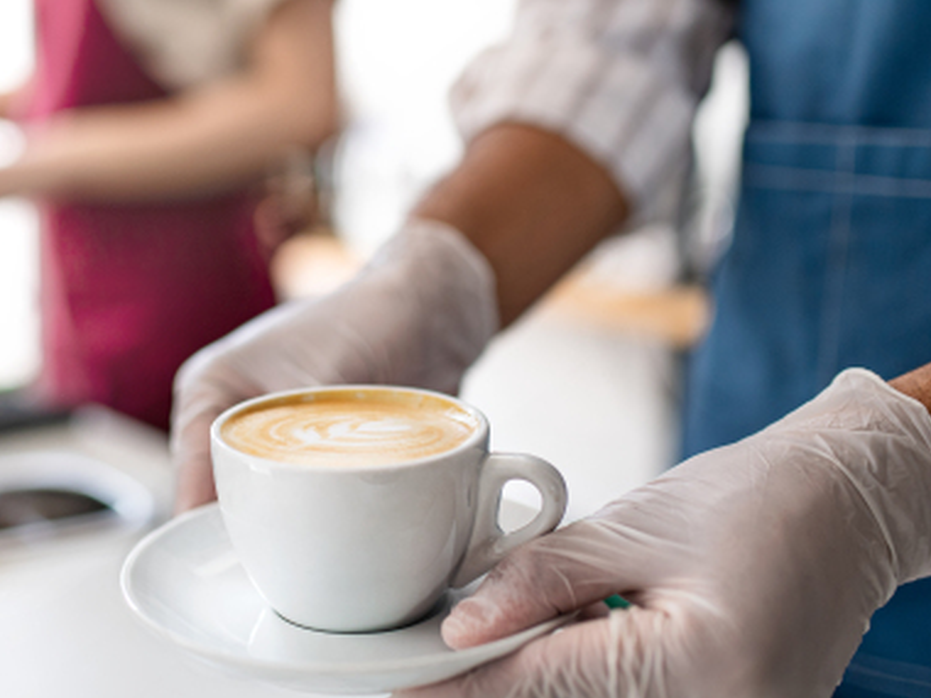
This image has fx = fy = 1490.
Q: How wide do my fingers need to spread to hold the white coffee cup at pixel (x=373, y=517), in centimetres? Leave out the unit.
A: 7.7
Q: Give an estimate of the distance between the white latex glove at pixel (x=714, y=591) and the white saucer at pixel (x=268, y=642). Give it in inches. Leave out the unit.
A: 5.5
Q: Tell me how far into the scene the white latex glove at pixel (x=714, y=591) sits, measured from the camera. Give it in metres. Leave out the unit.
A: 0.449
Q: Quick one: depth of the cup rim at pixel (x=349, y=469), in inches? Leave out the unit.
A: 18.0
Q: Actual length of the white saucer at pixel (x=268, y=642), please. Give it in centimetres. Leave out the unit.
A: 12.9
